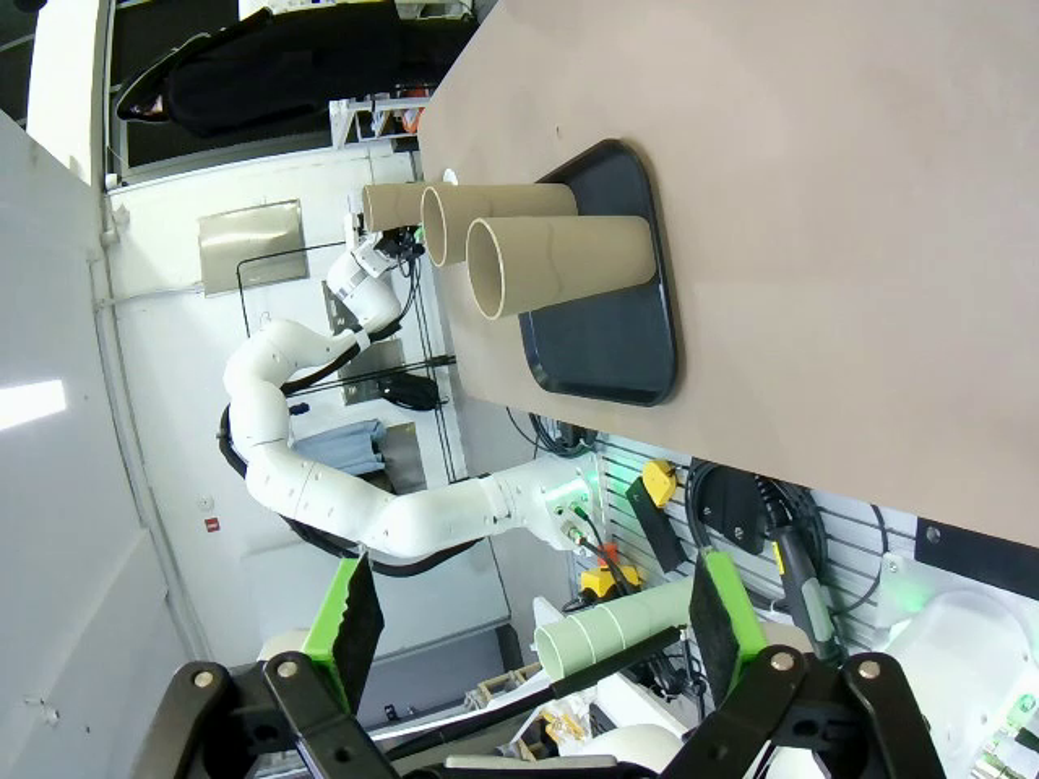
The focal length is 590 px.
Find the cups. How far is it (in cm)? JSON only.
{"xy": [552, 262], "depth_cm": 46.6}
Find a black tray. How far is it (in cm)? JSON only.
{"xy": [625, 348], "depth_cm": 60.6}
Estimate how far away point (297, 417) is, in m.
4.139
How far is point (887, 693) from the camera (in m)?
0.079
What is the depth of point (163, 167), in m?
3.708
